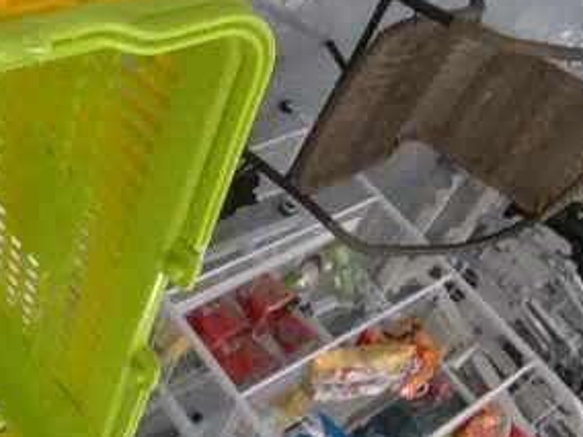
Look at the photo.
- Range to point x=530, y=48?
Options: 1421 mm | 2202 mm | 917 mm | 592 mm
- 1421 mm
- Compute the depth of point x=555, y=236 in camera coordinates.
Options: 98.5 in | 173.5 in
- 173.5 in
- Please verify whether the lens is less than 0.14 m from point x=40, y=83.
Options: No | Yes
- No
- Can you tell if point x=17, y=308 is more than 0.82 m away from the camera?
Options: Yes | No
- No
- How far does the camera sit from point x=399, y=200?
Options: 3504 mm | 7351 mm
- 3504 mm
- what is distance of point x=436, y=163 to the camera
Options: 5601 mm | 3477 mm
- 3477 mm
